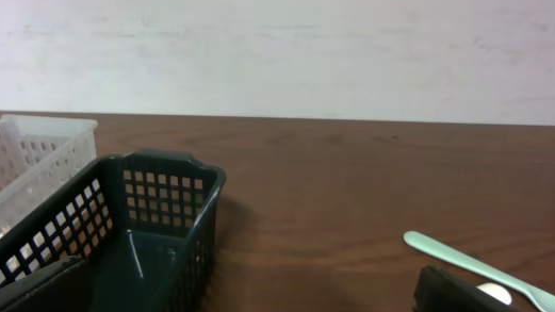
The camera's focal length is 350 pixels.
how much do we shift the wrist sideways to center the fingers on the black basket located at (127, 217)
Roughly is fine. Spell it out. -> Thirteen centimetres to the left
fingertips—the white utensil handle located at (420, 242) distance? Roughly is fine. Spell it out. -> Thirty-one centimetres
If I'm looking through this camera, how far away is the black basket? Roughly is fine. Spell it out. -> Thirty-five centimetres
